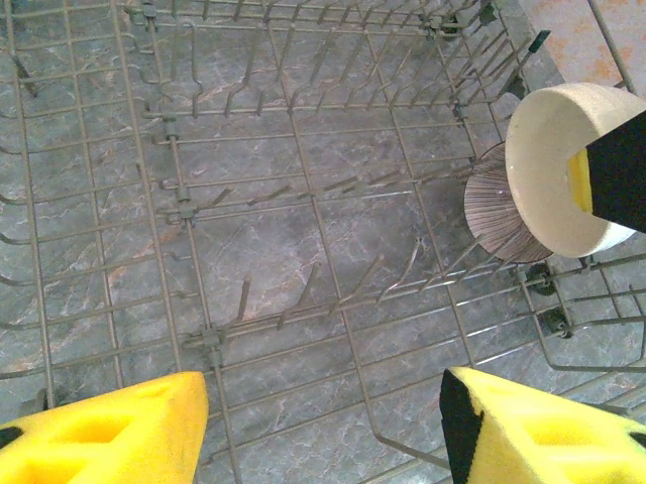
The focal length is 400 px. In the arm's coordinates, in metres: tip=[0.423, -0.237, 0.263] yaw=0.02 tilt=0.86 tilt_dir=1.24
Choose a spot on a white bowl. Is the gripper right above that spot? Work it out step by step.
White bowl: at (561, 118)
Going straight down, the gripper lands at: (218, 385)
Gap right in the picture ≈ 0.192 m
Gap up in the picture ≈ 0.164 m
Picture right, in the arm's axes = (cos(yaw), sin(yaw)) = (cos(0.02), sin(0.02)) = (1.000, 0.020)
Picture up, in the arm's axes = (-sin(yaw), cos(yaw)) = (-0.020, 1.000)
Move = gap right · picture right + gap up · picture up = 0.192 · (1.000, 0.020) + 0.164 · (-0.020, 1.000) = (0.189, 0.168) m
Goal = tip + move = (0.423, -0.237) + (0.189, 0.168) = (0.612, -0.069) m
Length of the move = √(0.189² + 0.168²) = 0.253 m
Lined up (within 0.02 m)? 0.253 ≥ 0.02, so no
